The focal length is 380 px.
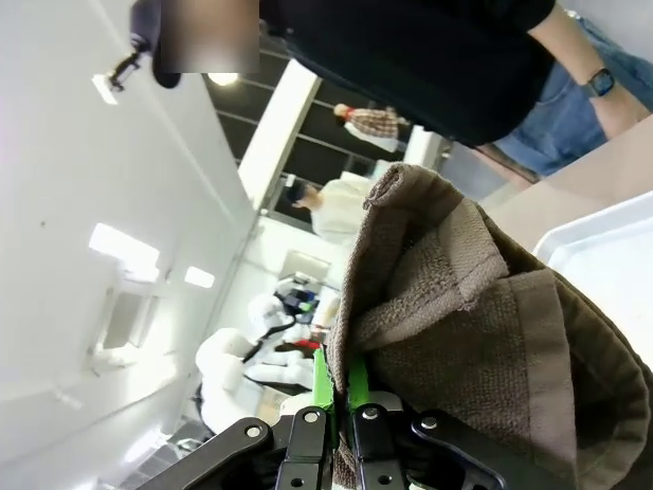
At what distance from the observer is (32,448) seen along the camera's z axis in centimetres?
172.9

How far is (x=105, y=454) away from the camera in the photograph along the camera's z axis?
2.766 meters

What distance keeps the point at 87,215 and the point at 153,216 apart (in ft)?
2.783

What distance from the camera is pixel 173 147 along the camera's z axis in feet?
9.359

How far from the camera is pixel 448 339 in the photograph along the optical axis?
0.120 metres

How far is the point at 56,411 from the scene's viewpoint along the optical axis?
6.593 feet

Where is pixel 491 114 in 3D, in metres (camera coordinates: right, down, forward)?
(0.298, -0.237, 0.632)

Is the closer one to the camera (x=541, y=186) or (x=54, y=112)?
(x=541, y=186)

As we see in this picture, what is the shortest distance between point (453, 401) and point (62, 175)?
221.9 cm

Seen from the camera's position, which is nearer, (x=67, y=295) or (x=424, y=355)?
(x=424, y=355)

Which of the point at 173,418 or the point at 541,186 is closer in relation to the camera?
the point at 541,186

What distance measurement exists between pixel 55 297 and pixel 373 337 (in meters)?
2.425

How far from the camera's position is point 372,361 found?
12.6cm

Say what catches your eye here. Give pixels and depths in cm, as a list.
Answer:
- bunched brown towel [464,323]: 11.9 cm

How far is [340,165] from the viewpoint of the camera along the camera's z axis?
19.045 ft

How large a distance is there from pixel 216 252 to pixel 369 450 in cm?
471.5

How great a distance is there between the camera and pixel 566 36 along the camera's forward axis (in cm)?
42.8

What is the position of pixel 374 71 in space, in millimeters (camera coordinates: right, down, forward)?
(85, -310, 643)
